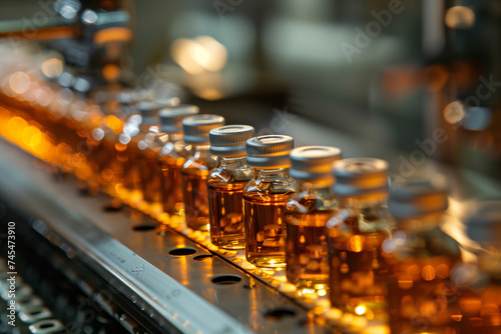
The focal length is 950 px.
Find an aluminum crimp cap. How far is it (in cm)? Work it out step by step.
Location: (418, 198)
Opposite edges: (388, 204), (446, 192)
Size in pixels = √((446 − 388)² + (204 − 192)²) = 59 px
Physical size ≈ 2.0 cm
Depth = focal length × physical size / size in pixels = 950 × 2.0 / 59 = 32.2 cm
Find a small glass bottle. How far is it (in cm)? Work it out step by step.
Location: (359, 236)
Opposite edges: (359, 314), (361, 158)
Size in pixels = √((361 − 359)² + (314 − 158)²) = 156 px
Physical size ≈ 5.6 cm
Depth = focal length × physical size / size in pixels = 950 × 5.6 / 156 = 34.1 cm
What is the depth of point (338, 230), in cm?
34.3
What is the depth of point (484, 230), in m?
0.31
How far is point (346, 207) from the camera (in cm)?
34.3
